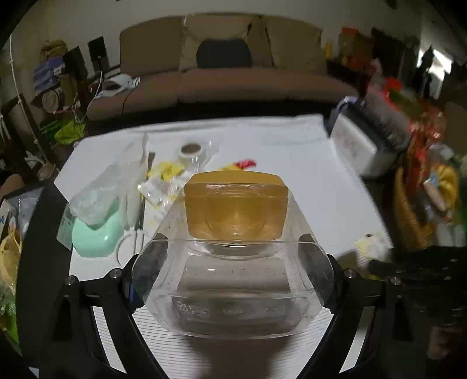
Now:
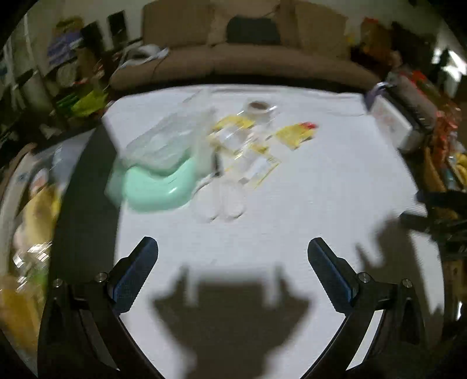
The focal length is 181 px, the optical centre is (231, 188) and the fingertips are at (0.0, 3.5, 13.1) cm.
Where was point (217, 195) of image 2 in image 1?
[134, 247]
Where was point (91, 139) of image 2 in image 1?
[43, 193]
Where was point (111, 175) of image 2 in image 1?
[62, 222]
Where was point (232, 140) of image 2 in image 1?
[154, 192]
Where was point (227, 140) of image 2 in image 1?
[149, 193]
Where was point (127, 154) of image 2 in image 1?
[70, 207]
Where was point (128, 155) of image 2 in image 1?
[71, 208]
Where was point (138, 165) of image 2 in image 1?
[77, 217]
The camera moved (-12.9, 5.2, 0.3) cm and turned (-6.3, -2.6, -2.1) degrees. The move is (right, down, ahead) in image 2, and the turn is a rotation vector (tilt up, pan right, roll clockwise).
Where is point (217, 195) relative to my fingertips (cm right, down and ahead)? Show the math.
In image 1: (134, 247)
Lens distortion: too large to triangulate
Estimated depth ≈ 26.7 cm
Right of the camera = (x - centre x) * depth / focal length = (217 - 231) * 26.7 / 181 = -2.1 cm
Down from the camera = (y - centre y) * depth / focal length = (195 - 188) * 26.7 / 181 = 1.0 cm
Offset = (right, down, depth) - fingertips = (-2.1, 1.0, 26.7) - (0.0, 3.5, 13.1) = (-2.1, -2.5, 13.6) cm
Would the fingertips close on that exact spot? no
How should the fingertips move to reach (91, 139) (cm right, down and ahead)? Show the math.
In image 1: (43, 193)
Lens distortion: too large to triangulate
Estimated depth ≈ 17.6 cm
Right of the camera ≈ -18.2 cm
Down from the camera ≈ -6.3 cm
Offset = (right, down, depth) - fingertips = (-18.2, -6.3, 17.6) - (0.0, 3.5, 13.1) = (-18.2, -9.8, 4.5) cm
Would the fingertips close on that exact spot? no
